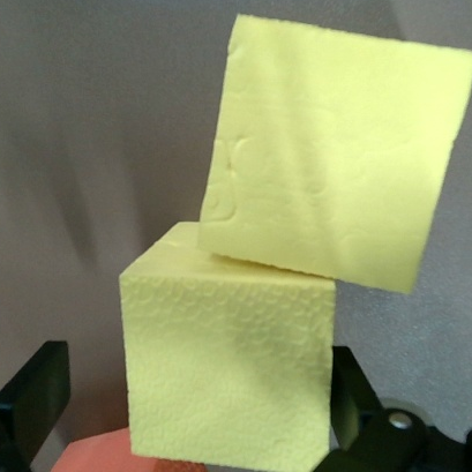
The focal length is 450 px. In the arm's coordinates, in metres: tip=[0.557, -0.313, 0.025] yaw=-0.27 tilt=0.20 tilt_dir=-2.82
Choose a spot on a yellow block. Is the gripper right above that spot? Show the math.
Yellow block: at (229, 367)
Spot straight below the gripper: (198, 369)
Error right in the picture ≈ 0.017 m
Error up in the picture ≈ 0.021 m
Picture right, in the arm's axes = (cos(yaw), sin(yaw)) = (cos(-0.27), sin(-0.27)) = (0.964, -0.267)
Picture up, in the arm's axes = (-sin(yaw), cos(yaw)) = (0.267, 0.964)
Move = error right · picture right + error up · picture up = 0.017 · (0.964, -0.267) + 0.021 · (0.267, 0.964) = (0.022, 0.016) m
Goal = tip + move = (0.557, -0.313) + (0.022, 0.016) = (0.579, -0.297) m
Distance to move = √(0.022² + 0.016²) = 0.027 m
Lined up (within 0.02 m)? 0.027 ≥ 0.02, so no
